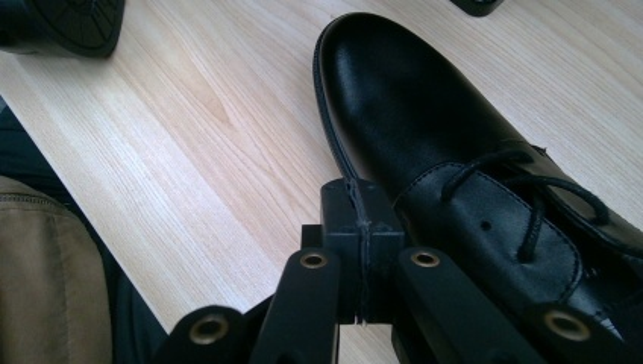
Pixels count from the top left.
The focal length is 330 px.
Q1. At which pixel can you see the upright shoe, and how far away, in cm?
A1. column 423, row 129, 15.2 centimetres

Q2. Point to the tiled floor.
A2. The camera can't see the tiled floor from here.

